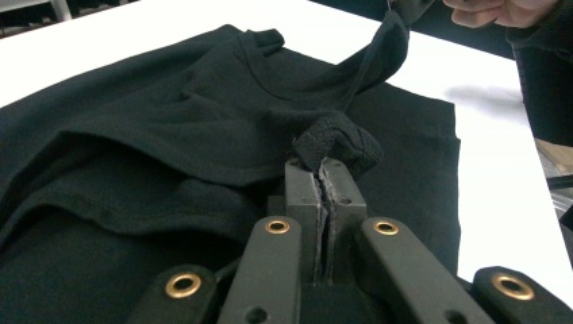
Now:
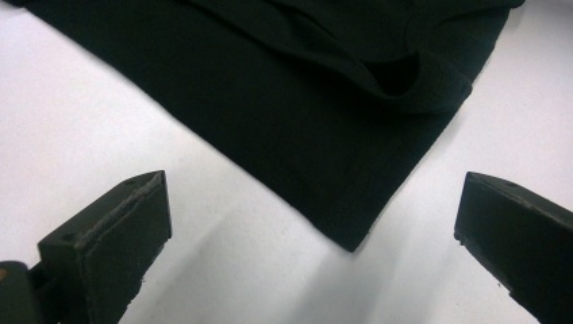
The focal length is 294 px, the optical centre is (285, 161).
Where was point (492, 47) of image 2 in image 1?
[457, 222]
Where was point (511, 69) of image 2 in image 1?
[481, 245]
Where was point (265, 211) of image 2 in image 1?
out of view
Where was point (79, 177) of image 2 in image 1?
out of view
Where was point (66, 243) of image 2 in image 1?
on the gripper
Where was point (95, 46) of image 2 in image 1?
out of view
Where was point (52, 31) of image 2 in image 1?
out of view
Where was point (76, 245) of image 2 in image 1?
on the gripper
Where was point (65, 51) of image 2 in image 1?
out of view
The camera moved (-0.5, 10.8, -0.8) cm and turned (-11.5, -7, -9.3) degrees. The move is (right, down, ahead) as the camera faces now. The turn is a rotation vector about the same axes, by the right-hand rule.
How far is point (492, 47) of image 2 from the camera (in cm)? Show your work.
In image 1: (457, 222)
Lens distortion: small
Corrected for the turn = (457, 222) rotated by (11.5, 7, 9.3) degrees = (494, 196)
Shift in y = 196 - 47 = 149 px
Pixels from centre = 196 - 161 = 35 px
Depth = (focal length · move down - pixels from centre · move ahead) / shift = (294 · 10.8 - 35 · (-0.8)) / 149 = (3175.2 - (-28)) / 149 = 3203.2 / 149 = 21.5 cm
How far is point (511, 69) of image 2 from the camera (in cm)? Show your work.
In image 1: (481, 245)
Lens distortion: small
Corrected for the turn = (481, 245) rotated by (11.5, 7, 9.3) degrees = (513, 223)
Shift in y = 223 - 69 = 154 px
Pixels from centre = 223 - 161 = 62 px
Depth = (focal length · move down - pixels from centre · move ahead) / shift = (294 · 10.8 - 62 · (-0.8)) / 154 = (3175.2 - (-49.6)) / 154 = 3224.8 / 154 = 20.9 cm
